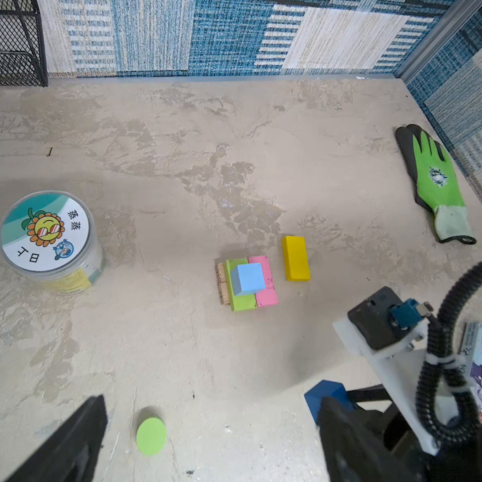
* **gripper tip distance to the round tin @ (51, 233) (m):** 0.229
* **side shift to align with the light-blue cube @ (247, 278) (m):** right 0.043
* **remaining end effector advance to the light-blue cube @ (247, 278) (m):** 0.195
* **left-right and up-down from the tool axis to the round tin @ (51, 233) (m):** left 0.150 / down 0.028
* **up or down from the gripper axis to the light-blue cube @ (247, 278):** down
